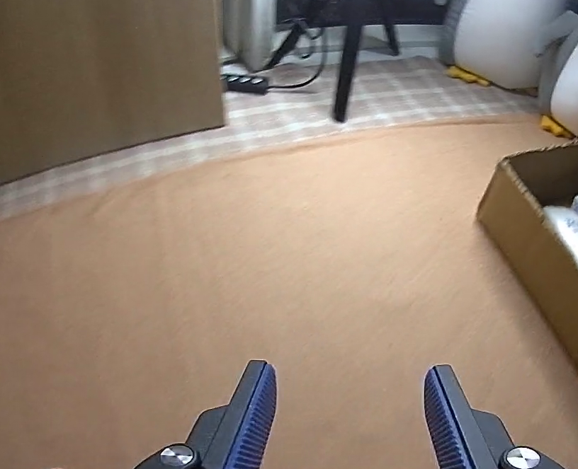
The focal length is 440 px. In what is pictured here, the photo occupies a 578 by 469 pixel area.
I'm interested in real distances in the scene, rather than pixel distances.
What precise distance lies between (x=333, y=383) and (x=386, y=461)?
0.058 metres

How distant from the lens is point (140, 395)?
24.3cm

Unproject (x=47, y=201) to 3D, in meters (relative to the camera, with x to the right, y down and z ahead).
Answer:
(-0.222, -0.032, 0.353)

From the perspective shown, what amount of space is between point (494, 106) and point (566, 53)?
0.375 feet

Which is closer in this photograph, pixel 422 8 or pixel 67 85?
pixel 67 85

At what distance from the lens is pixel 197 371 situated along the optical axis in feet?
0.838

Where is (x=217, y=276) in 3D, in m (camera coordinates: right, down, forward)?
(-0.051, 0.029, 0.301)

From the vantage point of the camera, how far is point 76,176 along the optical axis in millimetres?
373

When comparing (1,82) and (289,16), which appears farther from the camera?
(289,16)

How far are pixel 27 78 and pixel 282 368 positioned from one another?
0.330 m

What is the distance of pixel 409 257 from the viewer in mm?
314

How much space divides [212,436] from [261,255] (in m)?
0.227

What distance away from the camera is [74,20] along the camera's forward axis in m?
0.310

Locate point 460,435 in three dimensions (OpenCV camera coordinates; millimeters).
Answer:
(32, 38, 71)

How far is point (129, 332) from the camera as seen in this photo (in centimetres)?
27.2

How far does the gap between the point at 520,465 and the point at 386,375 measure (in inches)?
7.92

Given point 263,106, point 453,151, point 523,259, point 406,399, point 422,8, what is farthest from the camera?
point 422,8

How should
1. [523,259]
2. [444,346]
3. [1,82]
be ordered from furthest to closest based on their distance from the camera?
[1,82], [523,259], [444,346]

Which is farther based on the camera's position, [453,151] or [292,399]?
[453,151]

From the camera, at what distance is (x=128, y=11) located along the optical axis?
0.323 metres

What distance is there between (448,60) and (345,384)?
1.476ft

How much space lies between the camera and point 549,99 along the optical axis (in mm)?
424

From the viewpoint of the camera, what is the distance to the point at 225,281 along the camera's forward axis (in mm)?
299
